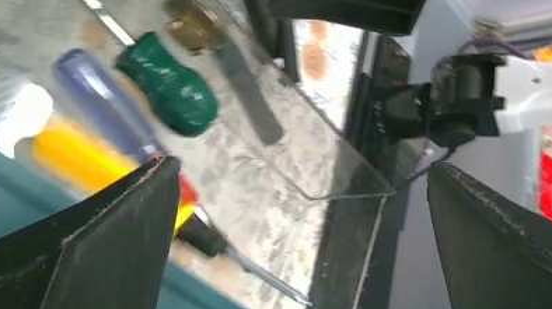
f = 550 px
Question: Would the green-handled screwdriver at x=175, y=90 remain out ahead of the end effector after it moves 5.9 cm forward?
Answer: yes

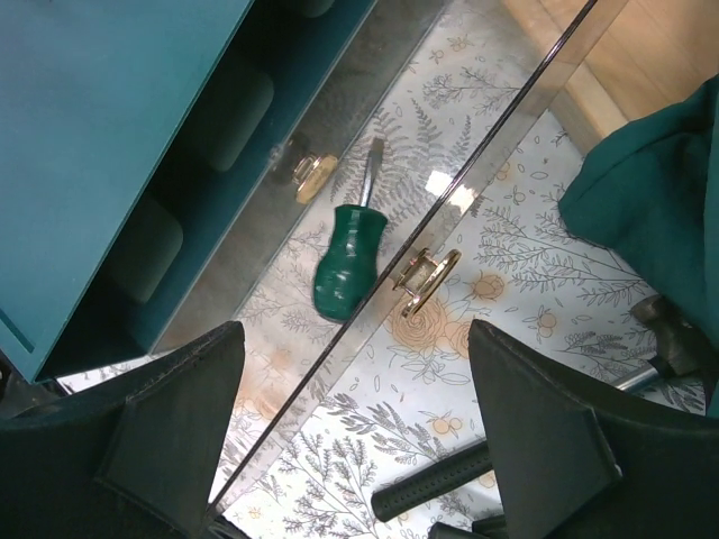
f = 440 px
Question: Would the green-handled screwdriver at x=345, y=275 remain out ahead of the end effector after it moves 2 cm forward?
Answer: yes

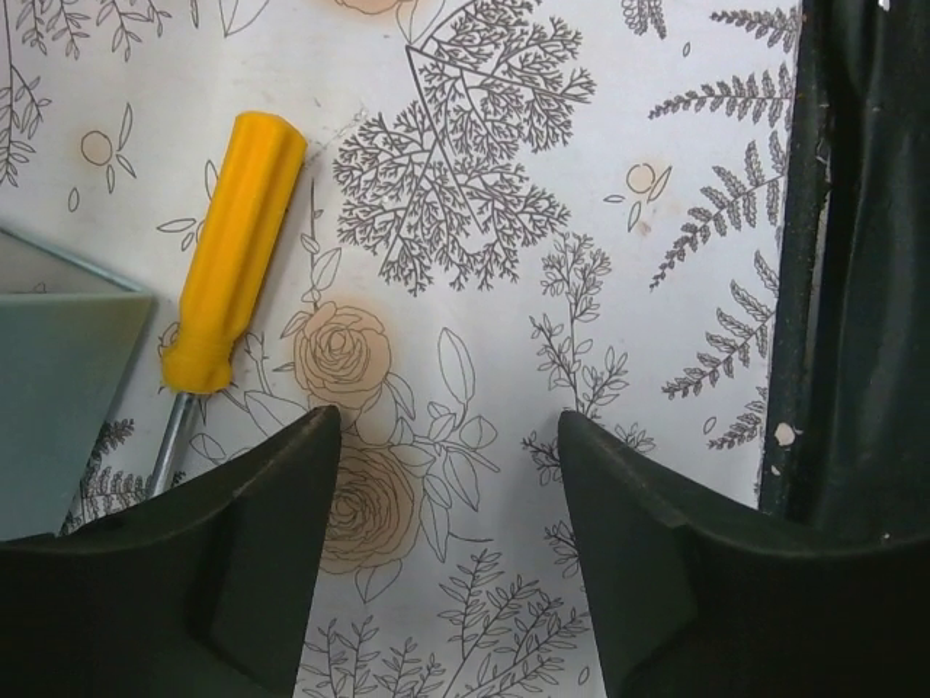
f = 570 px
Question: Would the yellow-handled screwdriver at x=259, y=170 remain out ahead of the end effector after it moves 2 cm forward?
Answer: yes

